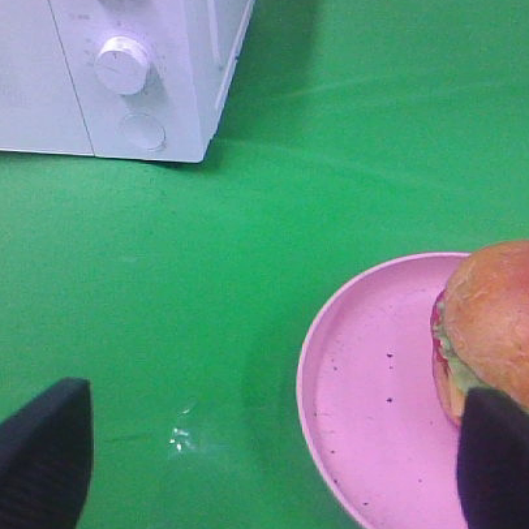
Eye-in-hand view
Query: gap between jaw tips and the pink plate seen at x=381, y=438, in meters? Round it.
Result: 0.27 meters
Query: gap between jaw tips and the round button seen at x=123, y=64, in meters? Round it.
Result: 0.38 meters
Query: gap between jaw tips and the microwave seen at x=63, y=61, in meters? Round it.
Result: 0.42 meters
